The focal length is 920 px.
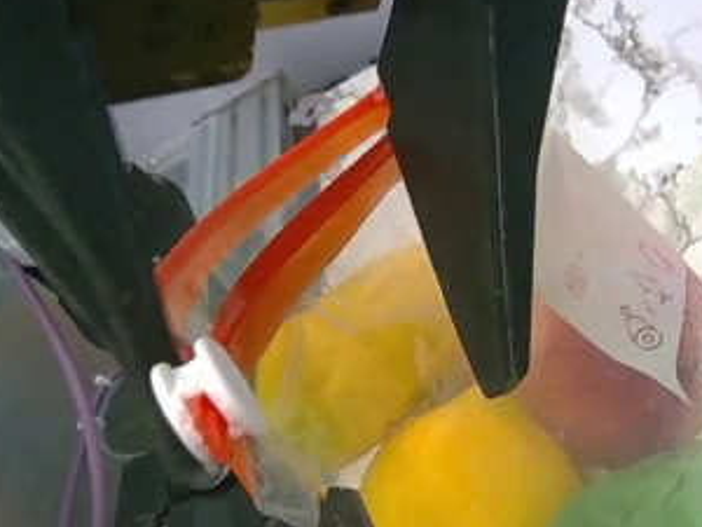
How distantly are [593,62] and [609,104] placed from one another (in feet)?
0.15

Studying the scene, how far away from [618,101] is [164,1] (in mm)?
423

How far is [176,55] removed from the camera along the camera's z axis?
0.18m

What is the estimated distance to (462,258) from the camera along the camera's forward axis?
0.561ft

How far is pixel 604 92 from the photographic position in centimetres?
55.8

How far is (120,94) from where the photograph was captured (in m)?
0.19

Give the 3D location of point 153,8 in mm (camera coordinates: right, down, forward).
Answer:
(-35, -45, 170)

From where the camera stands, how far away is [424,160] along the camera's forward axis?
17.9 cm

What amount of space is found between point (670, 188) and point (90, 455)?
38.0 centimetres

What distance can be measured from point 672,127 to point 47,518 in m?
0.45

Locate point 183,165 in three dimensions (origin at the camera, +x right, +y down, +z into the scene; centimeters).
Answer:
(-14.0, -8.0, 78.9)

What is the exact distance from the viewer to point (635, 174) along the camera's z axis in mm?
502

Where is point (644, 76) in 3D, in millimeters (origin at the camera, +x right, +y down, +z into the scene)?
(171, -107, 548)

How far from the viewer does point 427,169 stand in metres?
0.18

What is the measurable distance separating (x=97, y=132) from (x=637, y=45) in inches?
19.53

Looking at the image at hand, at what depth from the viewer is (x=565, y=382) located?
0.21 metres

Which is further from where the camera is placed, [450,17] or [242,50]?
[242,50]

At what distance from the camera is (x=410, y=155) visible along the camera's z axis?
0.609 feet

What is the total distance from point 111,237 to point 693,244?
374 millimetres
